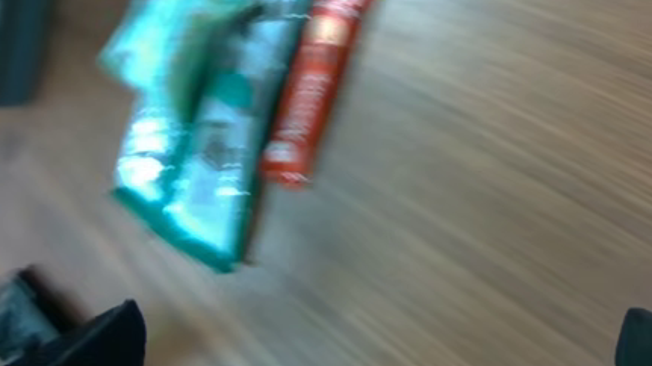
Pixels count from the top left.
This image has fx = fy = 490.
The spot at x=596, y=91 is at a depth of 22.3cm.
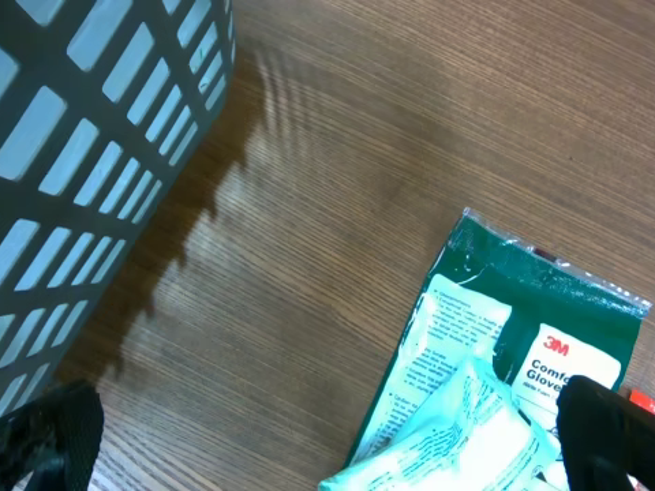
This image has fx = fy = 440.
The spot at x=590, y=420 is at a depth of 8.0cm.
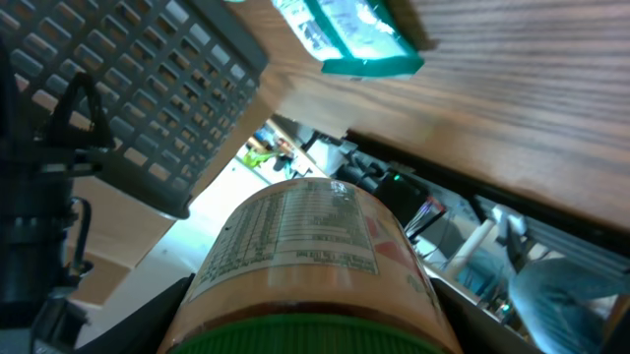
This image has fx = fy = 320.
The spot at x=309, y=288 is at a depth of 6.3cm.
